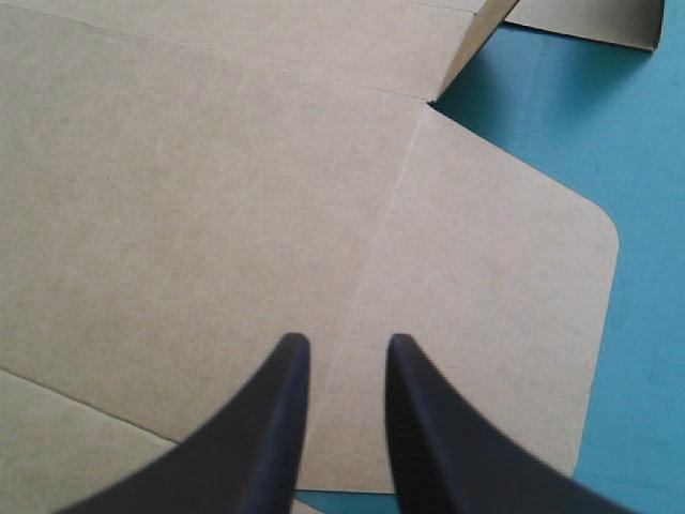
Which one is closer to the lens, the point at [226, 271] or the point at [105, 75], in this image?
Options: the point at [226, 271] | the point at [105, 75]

the point at [226, 271]

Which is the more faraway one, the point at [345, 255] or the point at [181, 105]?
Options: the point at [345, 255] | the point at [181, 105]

the point at [181, 105]

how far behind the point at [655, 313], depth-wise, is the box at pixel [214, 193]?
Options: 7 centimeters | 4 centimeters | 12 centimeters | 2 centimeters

4 centimeters

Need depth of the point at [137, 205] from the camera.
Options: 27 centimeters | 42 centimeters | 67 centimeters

27 centimeters

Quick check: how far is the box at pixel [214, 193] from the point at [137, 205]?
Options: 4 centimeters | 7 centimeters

4 centimeters

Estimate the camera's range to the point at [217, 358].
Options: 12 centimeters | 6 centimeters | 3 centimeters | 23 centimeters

23 centimeters

